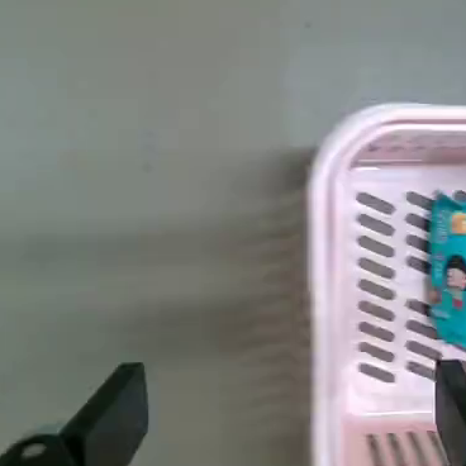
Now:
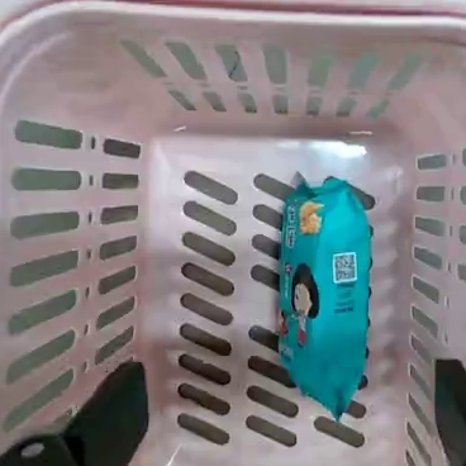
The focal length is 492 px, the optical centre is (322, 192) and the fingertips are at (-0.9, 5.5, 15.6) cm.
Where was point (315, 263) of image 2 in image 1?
out of view
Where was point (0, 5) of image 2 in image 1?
[352, 129]
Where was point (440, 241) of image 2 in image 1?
out of view
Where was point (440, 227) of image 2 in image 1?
out of view
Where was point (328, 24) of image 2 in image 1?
out of view
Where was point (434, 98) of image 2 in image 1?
out of view
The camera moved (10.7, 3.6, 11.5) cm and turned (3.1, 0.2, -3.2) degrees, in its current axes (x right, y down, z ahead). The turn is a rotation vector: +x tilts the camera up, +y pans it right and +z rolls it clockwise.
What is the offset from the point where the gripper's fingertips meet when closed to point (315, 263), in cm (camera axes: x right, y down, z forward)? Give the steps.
Same point in image 1: out of view, so can't triangulate
Estimated depth ≈ 24.4 cm
Right of the camera = (x − centre x) × depth / focal length = (315 − 322) × 24.4 / 492 = -0.3 cm
Down from the camera = (y − centre y) × depth / focal length = (263 − 192) × 24.4 / 492 = 3.5 cm
Offset = (right, down, depth) − fingertips = (-0.3, 3.5, 24.4) − (-0.9, 5.5, 15.6) = (0.6, -2.0, 8.8) cm
Between the fingers? no
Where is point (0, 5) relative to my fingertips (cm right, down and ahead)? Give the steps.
Same point in image 1: (352, 129)
Lens distortion: small
Without the rotation = (352, 129) rotated by (-3.1, -0.2, 3.2) degrees = (353, 158)
Disparity in x = 353 − 0 = 353 px
Pixels from centre = 353 − 322 = 31 px
Depth = (focal length × move right − pixels from centre × move ahead) / disparity = (492 × 10.7 − 31 × 11.5) / 353 = (5264.4 − 356.5) / 353 = 4907.9 / 353 = 13.9 cm
Right of the camera = (x − centre x) × depth / focal length = (0 − 322) × 13.9 / 492 = -9.1 cm
Down from the camera = (y − centre y) × depth / focal length = (5 − 192) × 13.9 / 492 = -5.3 cm
Offset = (right, down, depth) − fingertips = (-9.1, -5.3, 13.9) − (-0.9, 5.5, 15.6) = (-8.2, -10.8, -1.7) cm
Between the fingers? no
